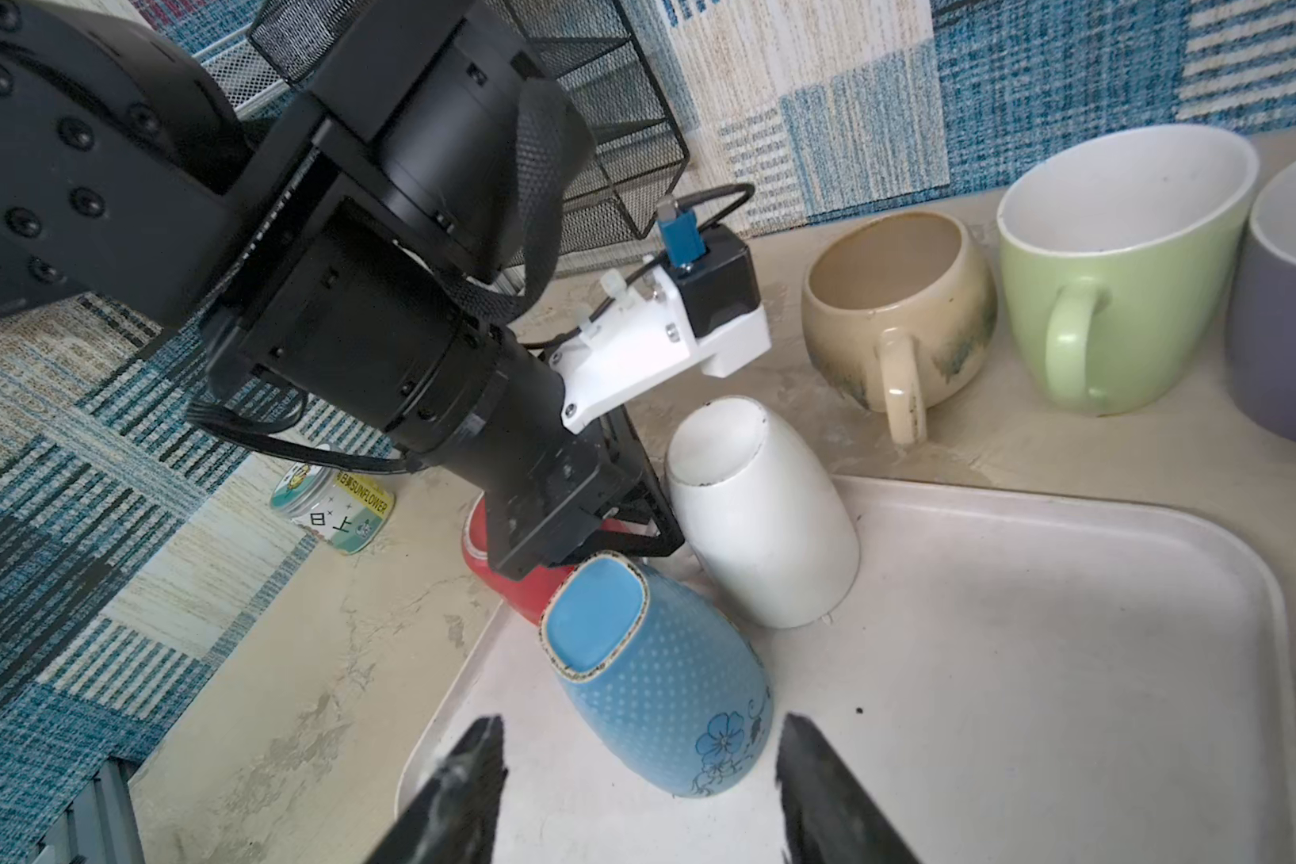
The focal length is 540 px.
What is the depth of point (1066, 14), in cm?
36.5
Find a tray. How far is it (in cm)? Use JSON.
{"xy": [1042, 639], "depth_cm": 22.9}
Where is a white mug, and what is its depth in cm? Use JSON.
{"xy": [761, 514], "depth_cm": 24.4}
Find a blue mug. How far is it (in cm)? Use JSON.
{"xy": [663, 689], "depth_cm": 21.7}
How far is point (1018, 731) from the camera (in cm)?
21.5
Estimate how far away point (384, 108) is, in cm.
15.4
